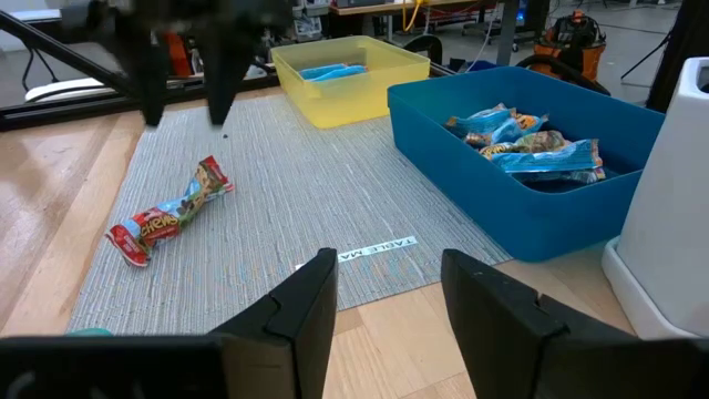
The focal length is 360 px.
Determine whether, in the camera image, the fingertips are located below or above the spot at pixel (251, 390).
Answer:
In the camera image, the fingertips are above the spot at pixel (251, 390).
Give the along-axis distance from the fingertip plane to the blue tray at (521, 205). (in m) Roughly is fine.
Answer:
0.13 m ahead.
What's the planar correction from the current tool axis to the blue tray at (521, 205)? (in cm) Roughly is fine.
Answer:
Go 10 cm right and 3 cm down.
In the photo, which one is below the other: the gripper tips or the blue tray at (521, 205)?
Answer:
The gripper tips appear below the blue tray at (521, 205) in the photo.
